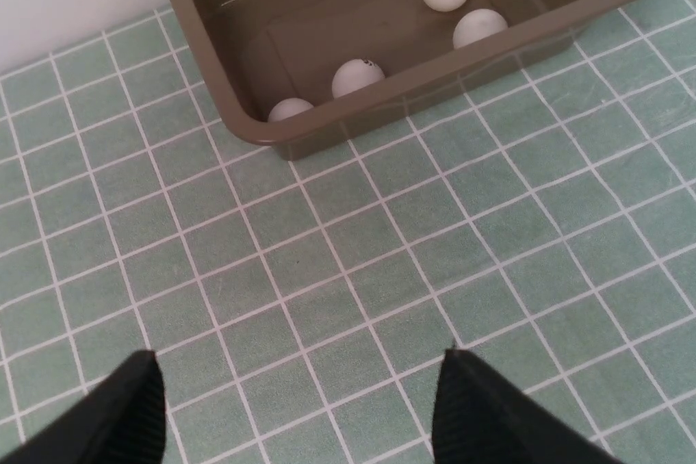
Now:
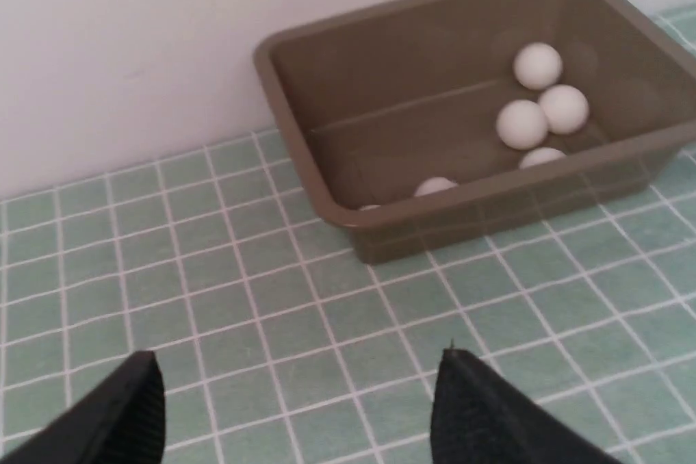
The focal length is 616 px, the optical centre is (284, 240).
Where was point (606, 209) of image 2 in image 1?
[528, 74]
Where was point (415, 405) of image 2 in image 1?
[337, 304]
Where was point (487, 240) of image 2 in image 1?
[408, 121]
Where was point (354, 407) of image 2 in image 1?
[282, 313]
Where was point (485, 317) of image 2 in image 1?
[404, 206]
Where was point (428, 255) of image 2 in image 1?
[350, 144]
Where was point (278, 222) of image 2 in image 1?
[193, 120]
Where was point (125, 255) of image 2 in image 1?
[32, 174]
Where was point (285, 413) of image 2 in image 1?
[216, 327]
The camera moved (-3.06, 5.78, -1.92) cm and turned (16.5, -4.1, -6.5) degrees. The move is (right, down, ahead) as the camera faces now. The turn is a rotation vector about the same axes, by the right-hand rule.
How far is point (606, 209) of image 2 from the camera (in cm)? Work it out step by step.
Same point in image 1: (528, 74)
Lens distortion: small
Without the rotation = (528, 74) rotated by (-16.5, 4.1, 6.5) degrees = (580, 284)
Parallax in y = 284 - 209 = 75 px
Pixels from centre = 284 - 240 = 44 px
Depth = (focal length × move down - pixels from centre × move ahead) / parallax = (616 × 5.78 - 44 × (-1.92)) / 75 = (3560.48 - (-84.48)) / 75 = 3644.96 / 75 = 48.6 cm
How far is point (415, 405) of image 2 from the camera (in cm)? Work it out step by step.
Same point in image 1: (337, 304)
Lens distortion: small
Without the rotation = (337, 304) rotated by (-16.5, 4.1, 6.5) degrees = (369, 504)
Parallax in y = 504 - 405 = 99 px
Pixels from centre = 504 - 240 = 264 px
Depth = (focal length × move down - pixels from centre × move ahead) / parallax = (616 × 5.78 - 264 × (-1.92)) / 99 = (3560.48 - (-506.88)) / 99 = 4067.36 / 99 = 41.1 cm
